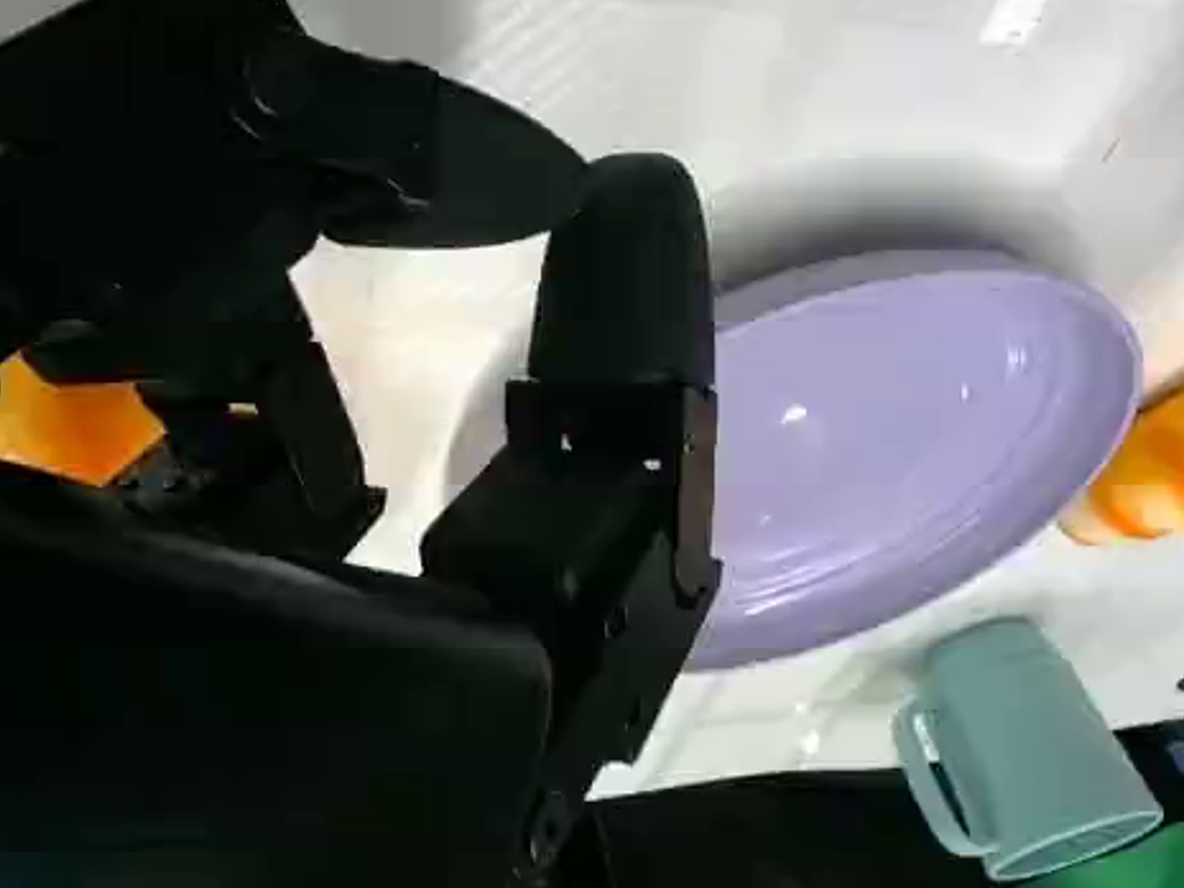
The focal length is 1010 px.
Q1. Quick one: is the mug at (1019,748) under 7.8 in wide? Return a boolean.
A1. true

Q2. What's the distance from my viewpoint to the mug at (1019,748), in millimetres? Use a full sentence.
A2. Relative to the camera, the mug at (1019,748) sits at a depth of 412 mm.

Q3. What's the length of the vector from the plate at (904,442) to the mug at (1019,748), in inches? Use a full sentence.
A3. In the real scene, the plate at (904,442) and the mug at (1019,748) are separated by 7.3 in, point to point.

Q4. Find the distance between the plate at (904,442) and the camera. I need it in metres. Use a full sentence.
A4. The range from the camera to the plate at (904,442) is 0.310 m.

